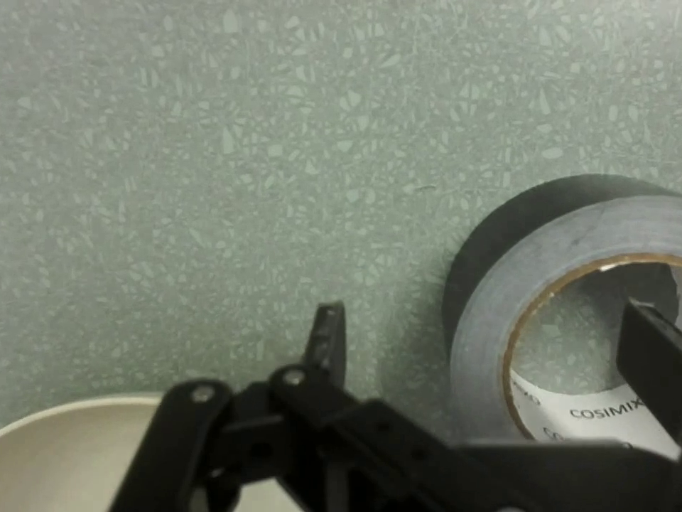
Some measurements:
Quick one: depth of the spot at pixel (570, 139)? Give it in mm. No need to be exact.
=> Approximately 192 millimeters.
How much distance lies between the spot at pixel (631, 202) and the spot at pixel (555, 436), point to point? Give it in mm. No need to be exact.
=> Approximately 92 millimeters.
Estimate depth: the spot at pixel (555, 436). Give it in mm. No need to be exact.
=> Approximately 189 millimeters.
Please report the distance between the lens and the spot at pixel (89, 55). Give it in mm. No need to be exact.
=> Approximately 210 millimeters.
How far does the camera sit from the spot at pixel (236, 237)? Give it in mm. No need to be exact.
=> Approximately 223 millimeters.
